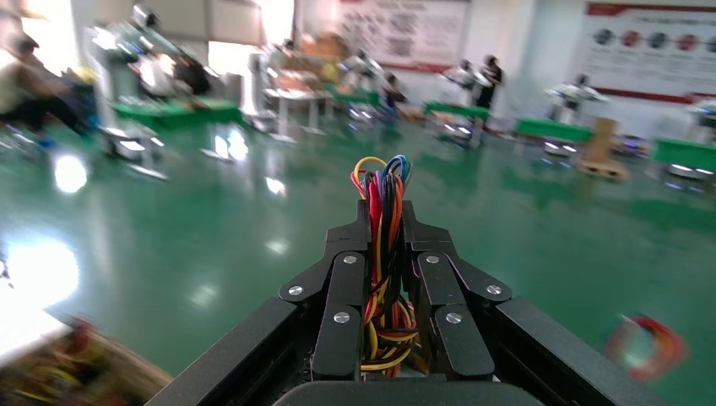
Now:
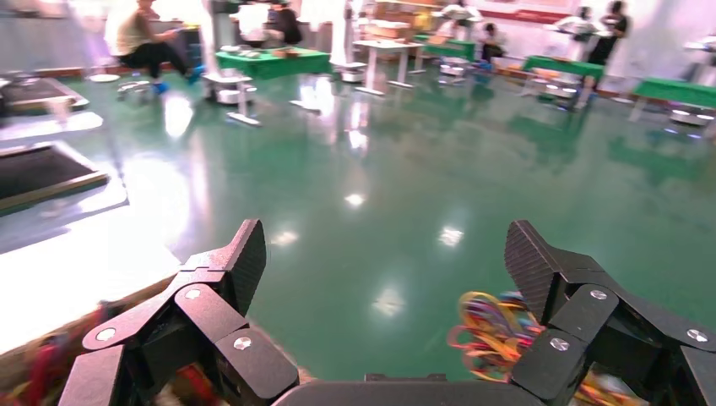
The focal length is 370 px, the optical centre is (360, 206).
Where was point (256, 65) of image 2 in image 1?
[161, 118]
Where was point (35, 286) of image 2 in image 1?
out of view
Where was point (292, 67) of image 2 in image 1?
[200, 118]
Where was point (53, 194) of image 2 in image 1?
out of view
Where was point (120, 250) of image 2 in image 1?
out of view
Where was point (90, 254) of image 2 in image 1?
out of view
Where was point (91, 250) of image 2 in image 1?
out of view
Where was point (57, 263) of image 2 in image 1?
out of view
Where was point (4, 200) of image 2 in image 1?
out of view
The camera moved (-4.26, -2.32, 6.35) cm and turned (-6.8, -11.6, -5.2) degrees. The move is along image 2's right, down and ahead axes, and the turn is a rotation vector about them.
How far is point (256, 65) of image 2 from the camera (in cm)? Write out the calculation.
In image 1: (161, 118)
Lens distortion: small
Without the rotation = (161, 118) rotated by (6.8, 11.6, 5.2) degrees = (254, 65)
Parallax in x = 254 - 256 = -2 px, too small to triangulate
Estimated depth: about 323.6 cm
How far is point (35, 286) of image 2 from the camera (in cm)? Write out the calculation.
In image 1: out of view, so can't triangulate
Estimated depth: about 80.8 cm
